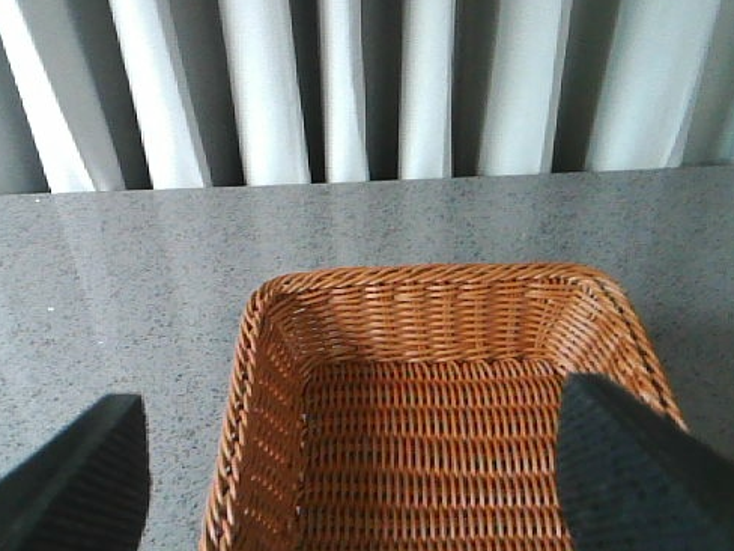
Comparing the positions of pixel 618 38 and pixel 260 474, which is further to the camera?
pixel 618 38

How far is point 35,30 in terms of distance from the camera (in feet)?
1.922

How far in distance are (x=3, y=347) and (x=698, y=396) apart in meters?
0.489

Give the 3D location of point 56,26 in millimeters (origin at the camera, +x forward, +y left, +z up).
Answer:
(598, 253, 203)

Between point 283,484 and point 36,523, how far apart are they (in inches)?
14.11

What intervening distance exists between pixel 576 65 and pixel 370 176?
0.214m

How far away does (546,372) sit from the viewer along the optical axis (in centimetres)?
49.4

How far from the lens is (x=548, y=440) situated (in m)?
0.451

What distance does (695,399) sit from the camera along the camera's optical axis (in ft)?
1.611

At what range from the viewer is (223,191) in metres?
0.696

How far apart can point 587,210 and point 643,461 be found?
60.1 centimetres

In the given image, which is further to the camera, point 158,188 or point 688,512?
point 158,188

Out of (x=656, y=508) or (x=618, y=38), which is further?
(x=618, y=38)

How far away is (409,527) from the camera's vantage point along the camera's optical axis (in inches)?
16.26

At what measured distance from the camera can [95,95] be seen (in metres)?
0.653

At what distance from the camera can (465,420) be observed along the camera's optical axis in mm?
466

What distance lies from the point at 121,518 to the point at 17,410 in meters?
0.457

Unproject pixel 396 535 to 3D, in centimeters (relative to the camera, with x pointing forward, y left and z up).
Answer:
(41.0, -1.6, -14.1)

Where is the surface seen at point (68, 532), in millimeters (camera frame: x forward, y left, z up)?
(82, 32, -28)

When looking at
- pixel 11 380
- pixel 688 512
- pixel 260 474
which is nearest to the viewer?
pixel 688 512

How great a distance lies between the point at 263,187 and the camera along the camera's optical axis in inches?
27.58

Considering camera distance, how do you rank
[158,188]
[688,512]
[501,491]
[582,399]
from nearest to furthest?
[688,512], [582,399], [501,491], [158,188]

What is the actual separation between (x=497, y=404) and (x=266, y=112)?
0.338m
